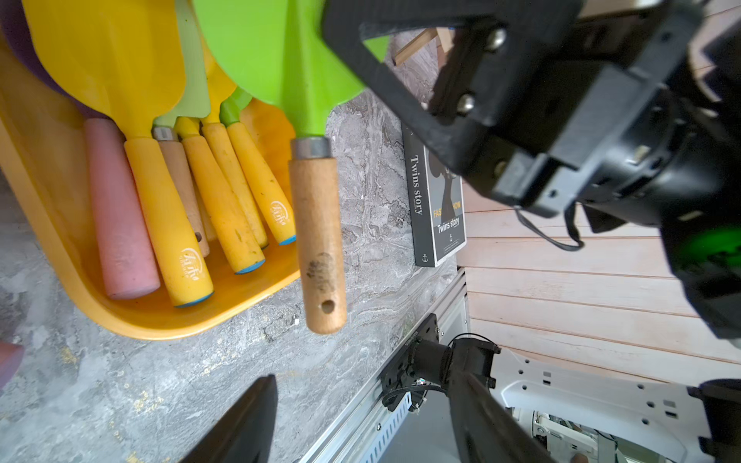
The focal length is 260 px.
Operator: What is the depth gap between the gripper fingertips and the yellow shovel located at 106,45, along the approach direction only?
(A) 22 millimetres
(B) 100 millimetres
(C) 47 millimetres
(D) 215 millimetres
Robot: (B) 100 millimetres
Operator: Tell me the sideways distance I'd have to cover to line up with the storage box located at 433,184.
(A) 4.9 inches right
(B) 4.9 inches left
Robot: (A) 4.9 inches right
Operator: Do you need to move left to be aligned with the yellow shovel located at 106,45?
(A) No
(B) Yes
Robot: (B) Yes
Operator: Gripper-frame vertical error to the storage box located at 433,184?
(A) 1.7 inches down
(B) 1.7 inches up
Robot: (A) 1.7 inches down
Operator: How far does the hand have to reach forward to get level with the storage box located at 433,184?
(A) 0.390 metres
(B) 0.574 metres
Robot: (A) 0.390 metres
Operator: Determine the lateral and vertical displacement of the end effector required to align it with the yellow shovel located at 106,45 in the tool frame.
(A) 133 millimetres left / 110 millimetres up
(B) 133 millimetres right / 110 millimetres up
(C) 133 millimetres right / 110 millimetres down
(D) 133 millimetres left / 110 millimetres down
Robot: (A) 133 millimetres left / 110 millimetres up
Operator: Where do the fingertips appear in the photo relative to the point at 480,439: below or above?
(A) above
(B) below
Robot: (A) above
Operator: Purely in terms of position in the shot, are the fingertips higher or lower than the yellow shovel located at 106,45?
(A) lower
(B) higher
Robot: (A) lower
